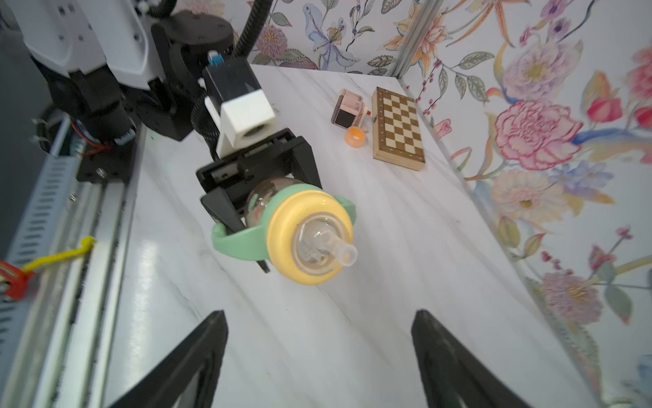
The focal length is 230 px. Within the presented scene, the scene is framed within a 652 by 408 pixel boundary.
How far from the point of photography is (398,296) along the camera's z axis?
1.292 feet

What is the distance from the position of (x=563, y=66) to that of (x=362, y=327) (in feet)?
1.909

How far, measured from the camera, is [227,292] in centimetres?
33.6

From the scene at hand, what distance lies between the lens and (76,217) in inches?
13.38

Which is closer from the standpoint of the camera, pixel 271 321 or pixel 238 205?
pixel 238 205

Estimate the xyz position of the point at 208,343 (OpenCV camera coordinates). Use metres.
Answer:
(-0.039, 0.049, 0.081)

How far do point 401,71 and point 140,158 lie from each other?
2.643 ft

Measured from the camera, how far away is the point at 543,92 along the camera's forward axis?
461 millimetres

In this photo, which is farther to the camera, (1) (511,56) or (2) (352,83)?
(2) (352,83)

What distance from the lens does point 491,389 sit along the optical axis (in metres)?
0.058

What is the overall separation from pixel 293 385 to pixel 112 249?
0.313 m

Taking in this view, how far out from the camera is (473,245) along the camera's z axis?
0.490 m

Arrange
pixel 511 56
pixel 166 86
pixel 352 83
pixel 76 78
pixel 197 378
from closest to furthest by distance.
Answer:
pixel 197 378, pixel 166 86, pixel 76 78, pixel 511 56, pixel 352 83

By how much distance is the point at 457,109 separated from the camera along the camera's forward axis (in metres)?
0.629

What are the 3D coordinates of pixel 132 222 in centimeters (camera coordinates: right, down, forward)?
(-28.9, 3.8, 35.3)

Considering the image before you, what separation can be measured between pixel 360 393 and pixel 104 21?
1.536ft

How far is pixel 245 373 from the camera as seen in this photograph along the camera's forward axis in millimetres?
294
